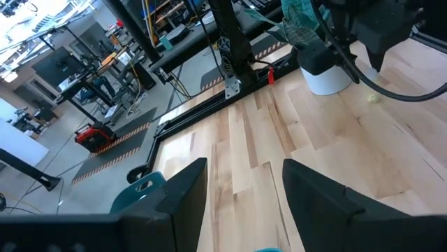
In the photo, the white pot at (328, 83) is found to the right of the gripper.
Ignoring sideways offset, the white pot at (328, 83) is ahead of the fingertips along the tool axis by 14.8 inches.
